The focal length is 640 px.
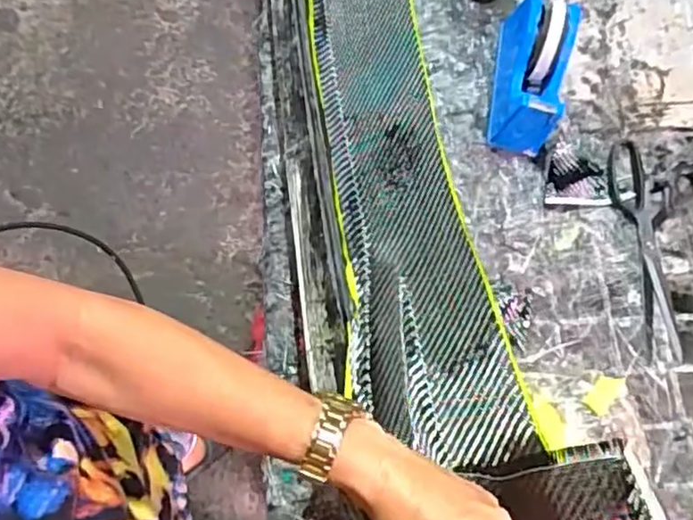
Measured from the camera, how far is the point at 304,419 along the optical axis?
1.356ft

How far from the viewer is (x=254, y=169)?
5.119ft

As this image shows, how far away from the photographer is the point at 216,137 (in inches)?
60.78

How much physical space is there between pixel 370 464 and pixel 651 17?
669 millimetres

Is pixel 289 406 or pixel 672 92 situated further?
pixel 672 92

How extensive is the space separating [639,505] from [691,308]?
333 mm

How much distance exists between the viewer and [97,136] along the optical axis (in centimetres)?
157.4

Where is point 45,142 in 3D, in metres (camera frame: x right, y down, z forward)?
(-0.763, -0.299, 1.587)

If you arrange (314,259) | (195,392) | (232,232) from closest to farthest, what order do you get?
(195,392)
(314,259)
(232,232)

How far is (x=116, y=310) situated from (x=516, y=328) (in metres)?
0.418

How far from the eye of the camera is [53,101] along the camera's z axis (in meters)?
1.605

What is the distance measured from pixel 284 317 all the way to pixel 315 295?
11.0cm

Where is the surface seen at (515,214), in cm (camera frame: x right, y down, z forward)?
(18.5, -5.1, 70.5)

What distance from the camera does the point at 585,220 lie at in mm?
706

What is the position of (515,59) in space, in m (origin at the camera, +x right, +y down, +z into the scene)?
(0.188, -0.224, 0.712)

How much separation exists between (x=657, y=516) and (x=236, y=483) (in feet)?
3.530

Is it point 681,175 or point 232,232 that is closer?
point 681,175

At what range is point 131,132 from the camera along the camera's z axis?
5.139ft

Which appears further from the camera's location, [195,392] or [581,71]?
[581,71]

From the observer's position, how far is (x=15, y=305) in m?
0.347

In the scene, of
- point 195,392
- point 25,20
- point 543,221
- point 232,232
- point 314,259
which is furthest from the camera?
point 25,20

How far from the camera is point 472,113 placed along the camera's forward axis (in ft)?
2.428

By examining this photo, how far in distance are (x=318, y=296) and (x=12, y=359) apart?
0.267 meters
